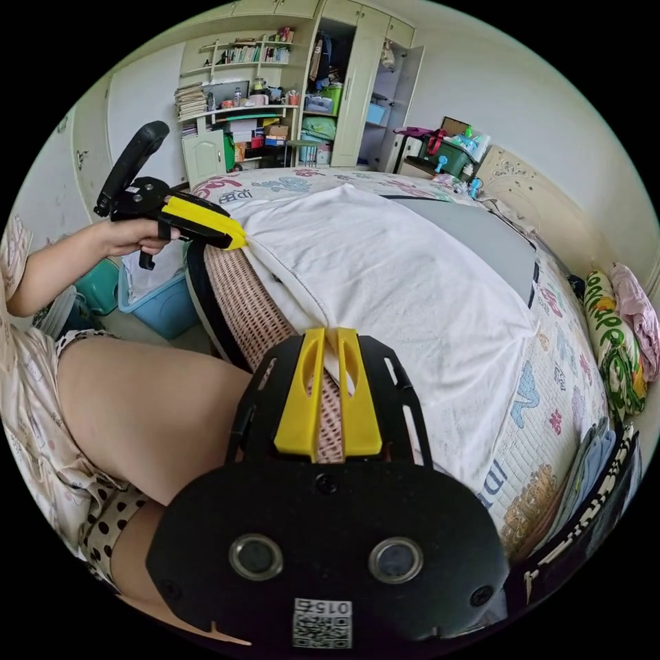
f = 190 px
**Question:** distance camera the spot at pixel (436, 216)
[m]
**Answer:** 1.00 m.

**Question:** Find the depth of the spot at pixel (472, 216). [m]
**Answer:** 1.32 m.

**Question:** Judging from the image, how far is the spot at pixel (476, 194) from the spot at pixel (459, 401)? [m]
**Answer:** 4.18 m.

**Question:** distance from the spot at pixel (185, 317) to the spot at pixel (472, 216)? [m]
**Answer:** 2.75 m.

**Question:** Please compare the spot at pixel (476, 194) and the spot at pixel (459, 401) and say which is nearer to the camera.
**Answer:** The spot at pixel (459, 401).

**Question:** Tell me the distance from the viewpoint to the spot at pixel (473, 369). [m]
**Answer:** 0.39 m.

